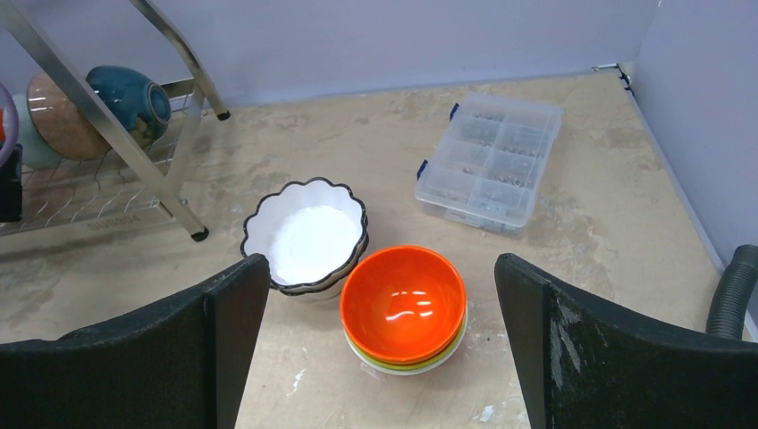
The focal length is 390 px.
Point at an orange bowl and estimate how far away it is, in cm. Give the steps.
Position in the image: (403, 292)
Edge pixels: (341, 305), (466, 305)
Apparent span = 466 - 341 = 125 px
Physical span ≈ 11.0 cm
Distance = focal length * physical span / apparent span = 390 * 11.0 / 125 = 34.3 cm
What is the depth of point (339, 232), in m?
0.458
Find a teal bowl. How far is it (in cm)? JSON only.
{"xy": [132, 96], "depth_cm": 53.2}
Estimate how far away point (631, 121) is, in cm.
54.0
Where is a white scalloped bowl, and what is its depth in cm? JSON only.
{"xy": [307, 227], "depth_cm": 47.0}
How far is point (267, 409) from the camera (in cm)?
38.2
